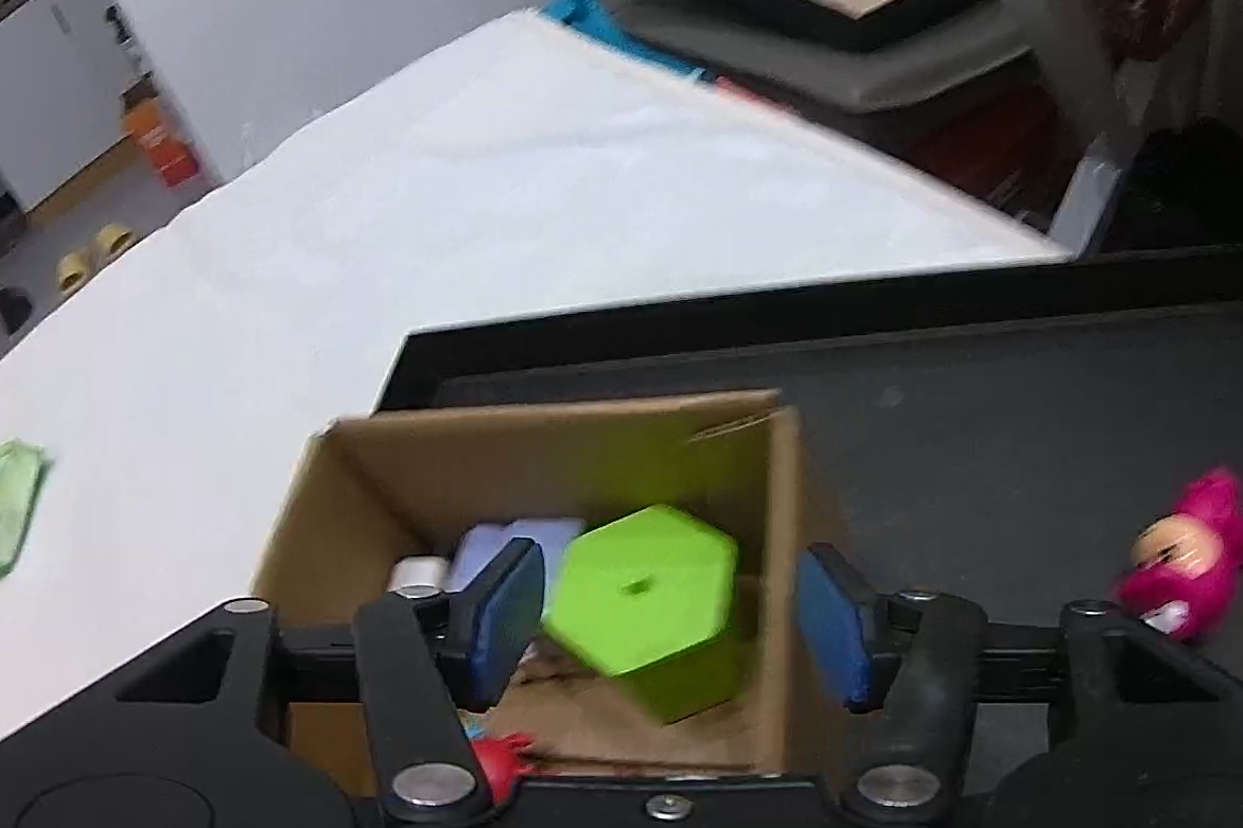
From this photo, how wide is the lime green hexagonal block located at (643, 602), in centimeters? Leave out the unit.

6

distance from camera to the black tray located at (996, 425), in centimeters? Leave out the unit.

28

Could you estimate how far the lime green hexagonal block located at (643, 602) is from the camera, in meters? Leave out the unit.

0.21

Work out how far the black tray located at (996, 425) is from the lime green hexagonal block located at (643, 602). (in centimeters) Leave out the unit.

16

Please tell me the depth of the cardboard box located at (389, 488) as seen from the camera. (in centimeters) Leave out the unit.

25

